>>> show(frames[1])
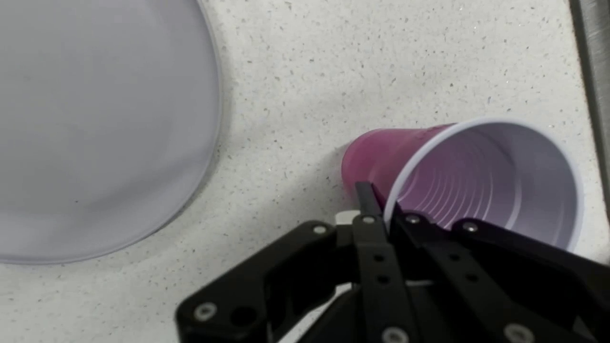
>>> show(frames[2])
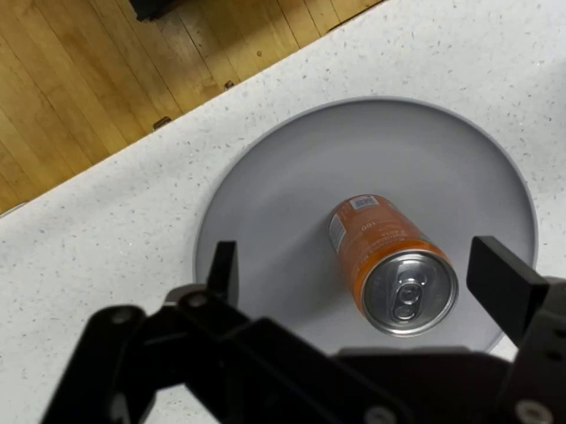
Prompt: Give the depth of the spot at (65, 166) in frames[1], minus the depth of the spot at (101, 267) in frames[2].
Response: -8.3 cm

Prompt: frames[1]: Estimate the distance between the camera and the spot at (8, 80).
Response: 22.1 cm

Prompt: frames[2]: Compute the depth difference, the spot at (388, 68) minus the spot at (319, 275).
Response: -4.5 cm

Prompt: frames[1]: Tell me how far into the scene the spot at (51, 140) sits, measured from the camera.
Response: 23.6 cm

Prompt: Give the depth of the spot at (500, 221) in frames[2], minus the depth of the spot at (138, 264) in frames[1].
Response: 5.6 cm

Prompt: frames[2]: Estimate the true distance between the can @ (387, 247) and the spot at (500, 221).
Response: 15.6 cm

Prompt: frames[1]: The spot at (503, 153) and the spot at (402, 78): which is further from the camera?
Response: The spot at (402, 78)

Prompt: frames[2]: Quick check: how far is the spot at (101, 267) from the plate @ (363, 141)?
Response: 21.7 cm

